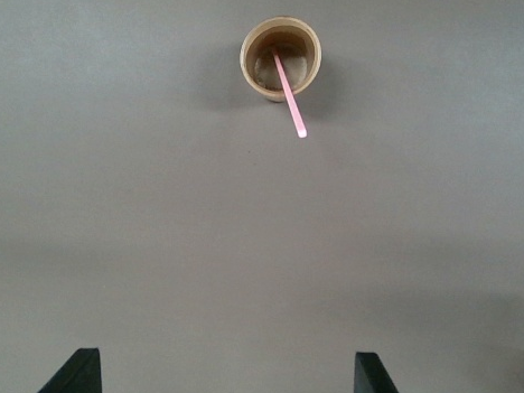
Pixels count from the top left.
1. End effector frame, image vertical: up or down toward the tan-brown cup? Reply in plain English.
Move up in the image.
2. End effector frame, image vertical: up or down toward the pink chopstick? Reply in plain English.
Move up in the image.
3. Is the tan-brown cup left or right of the robot hand? Reply in plain English.
For the tan-brown cup, it's right.
4. Tell me the sideways distance I'd have to cover to line up with the pink chopstick. Reply in plain English.
About 0.045 metres to the right, I think.
